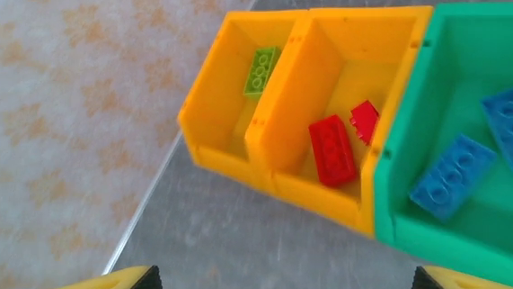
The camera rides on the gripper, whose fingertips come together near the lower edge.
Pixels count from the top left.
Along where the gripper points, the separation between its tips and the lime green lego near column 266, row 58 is 14.5 inches.
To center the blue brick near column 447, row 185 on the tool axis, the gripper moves 4.9 inches to the right and 2.7 inches down.
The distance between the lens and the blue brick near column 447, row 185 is 10.5 inches.
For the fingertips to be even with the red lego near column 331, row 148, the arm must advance 9.3 inches.
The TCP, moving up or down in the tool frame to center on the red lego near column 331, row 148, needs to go 2.9 inches down.
